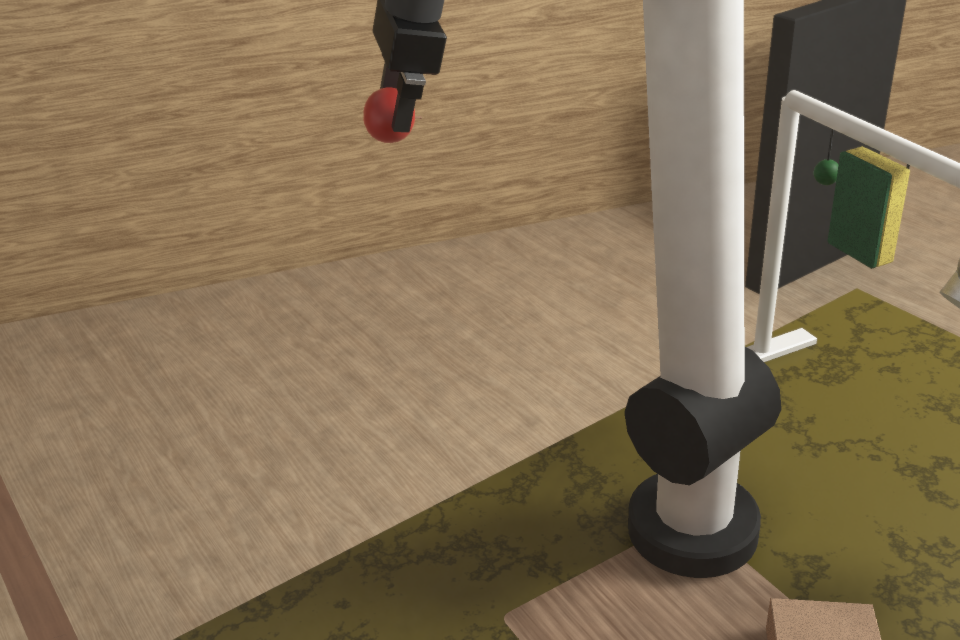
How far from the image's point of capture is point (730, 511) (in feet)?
3.443

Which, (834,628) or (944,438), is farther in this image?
(944,438)

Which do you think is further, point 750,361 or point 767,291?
point 767,291

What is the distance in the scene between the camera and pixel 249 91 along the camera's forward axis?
284.6cm

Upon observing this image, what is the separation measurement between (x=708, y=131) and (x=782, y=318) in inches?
81.45

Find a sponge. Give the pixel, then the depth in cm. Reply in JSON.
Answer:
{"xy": [868, 206], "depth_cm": 106.6}

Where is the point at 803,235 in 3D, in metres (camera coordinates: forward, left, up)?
(2.880, -0.908, 0.237)

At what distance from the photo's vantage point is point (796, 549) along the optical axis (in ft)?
3.508

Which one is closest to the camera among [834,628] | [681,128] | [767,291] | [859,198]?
[681,128]

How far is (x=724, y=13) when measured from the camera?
795mm

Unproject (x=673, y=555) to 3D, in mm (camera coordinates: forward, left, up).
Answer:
(1031, -194, -237)

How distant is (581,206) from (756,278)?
27.47 inches

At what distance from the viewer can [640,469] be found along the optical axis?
1.186 metres

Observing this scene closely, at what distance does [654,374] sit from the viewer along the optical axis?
2610 mm

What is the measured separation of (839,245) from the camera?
1.124 m

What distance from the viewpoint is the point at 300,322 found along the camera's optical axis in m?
2.902

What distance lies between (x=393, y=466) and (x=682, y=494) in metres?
1.406

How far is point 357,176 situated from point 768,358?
1.938 meters
